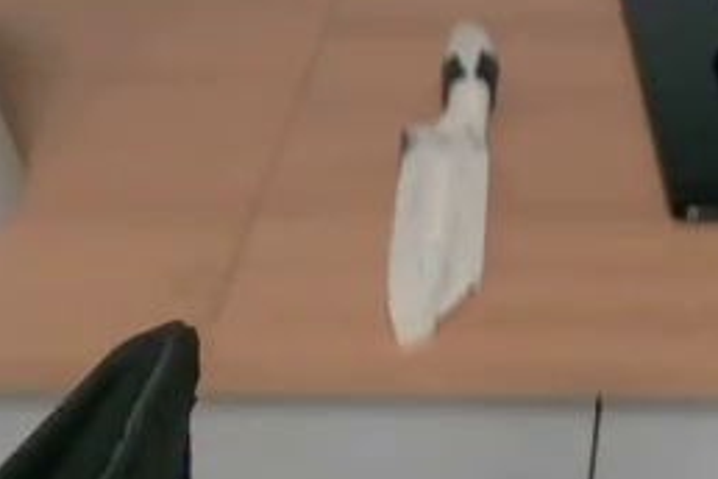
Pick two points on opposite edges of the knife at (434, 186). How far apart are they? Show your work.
Real span ≈ 4.5 cm
Endpoints: (395, 183), (487, 190)
Apparent span = √((487 − 395)² + (190 − 183)²) = 92 px
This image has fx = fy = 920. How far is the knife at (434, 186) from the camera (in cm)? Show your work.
Distance = focal length × real span ÷ apparent span = 920 × 4.5 ÷ 92 = 45.0 cm
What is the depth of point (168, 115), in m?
0.497
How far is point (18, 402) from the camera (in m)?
0.410
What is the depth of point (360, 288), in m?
0.394
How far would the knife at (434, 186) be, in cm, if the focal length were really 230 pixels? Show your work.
Distance = focal length × real span ÷ apparent span = 230 × 4.5 ÷ 92 = 11.2 cm
